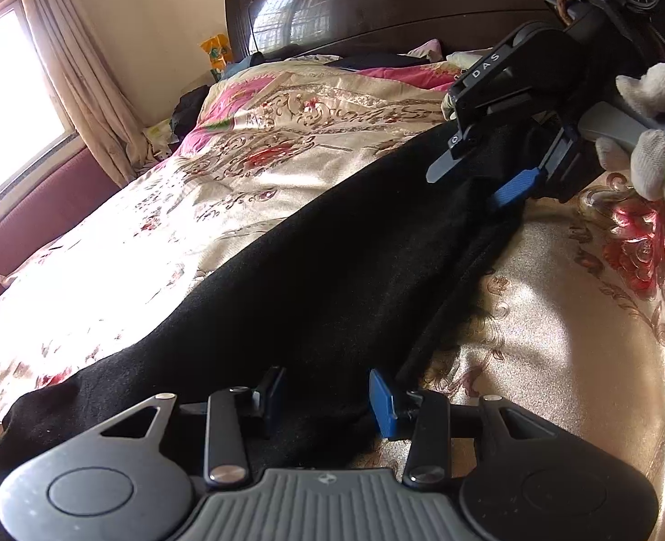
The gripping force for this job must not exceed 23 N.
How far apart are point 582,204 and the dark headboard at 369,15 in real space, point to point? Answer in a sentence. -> Going straight from point 582,204 to the dark headboard at 369,15 covers 87.3 centimeters.
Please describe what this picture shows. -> The picture shows a black cloth lying across a shiny, floral-patterned bedspread, with a gripper in the foreground and another gripper at the upper right, in a room with a curtained window.
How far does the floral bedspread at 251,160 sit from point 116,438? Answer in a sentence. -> The vector from point 116,438 to the floral bedspread at 251,160 has a length of 61.1 centimeters.
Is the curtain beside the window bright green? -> No, the curtain is beige.
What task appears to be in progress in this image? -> Grippers appear to be handling a black piece of fabric on a bed, possibly to straighten or fold it.
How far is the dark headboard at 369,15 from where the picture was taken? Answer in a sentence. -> The camera is separated from the dark headboard at 369,15 by 76.4 centimeters.
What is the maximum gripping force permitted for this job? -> 23 N
